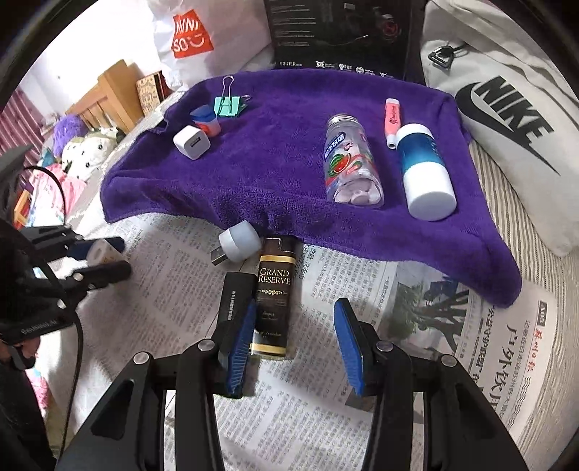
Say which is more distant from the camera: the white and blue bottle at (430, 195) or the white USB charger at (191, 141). The white USB charger.
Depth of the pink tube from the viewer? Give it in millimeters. 179 millimetres.
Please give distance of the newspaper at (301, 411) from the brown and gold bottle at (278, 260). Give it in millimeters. 96 millimetres.
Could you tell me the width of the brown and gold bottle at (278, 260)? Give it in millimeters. 20 millimetres.
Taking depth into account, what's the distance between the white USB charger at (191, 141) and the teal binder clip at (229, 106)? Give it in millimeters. 78 millimetres.
